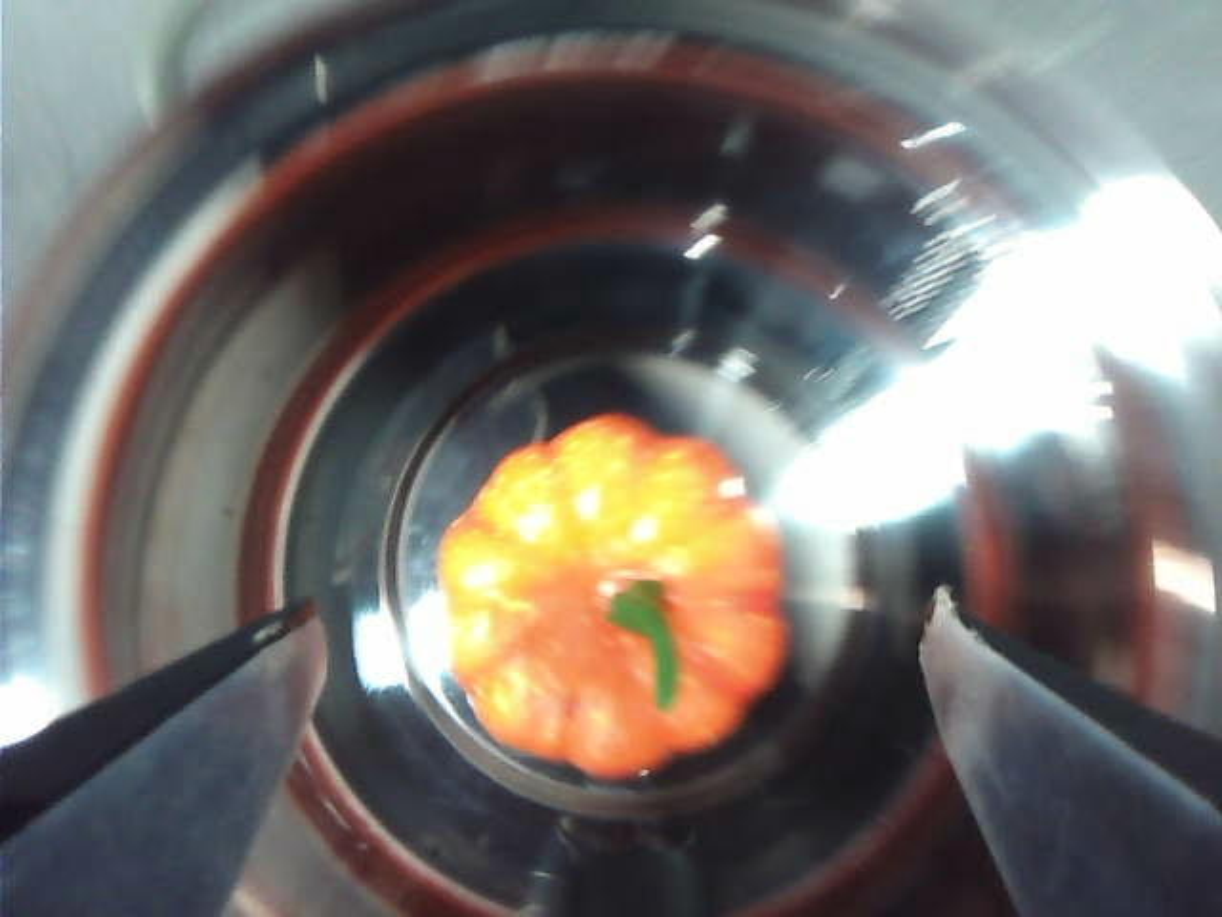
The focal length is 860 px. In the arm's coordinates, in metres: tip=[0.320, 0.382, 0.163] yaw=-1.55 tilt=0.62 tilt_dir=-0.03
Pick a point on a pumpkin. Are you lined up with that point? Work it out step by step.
Pumpkin: pixel (611, 595)
Where the gripper would land if lowered vertically: (611, 638)
Error right in the image: about 0.000 m
Error up in the image: about 0.010 m
Image right, in the arm's axes = (cos(yaw), sin(yaw)) = (cos(-1.55), sin(-1.55)) = (0.021, -1.000)
Image up, in the arm's axes = (-sin(yaw), cos(yaw)) = (1.000, 0.021)
Move = error right * image right + error up * image up = 0.000 * (0.021, -1.000) + 0.010 * (1.000, 0.021) = (0.010, 0.000) m
Target = tip + move = (0.320, 0.382) + (0.010, 0.000) = (0.330, 0.382) m
Distance to move = sqrt(0.010^2 + 0.000^2) = 0.010 m
Lined up (within 0.02 m)? 0.010 < 0.02, so yes
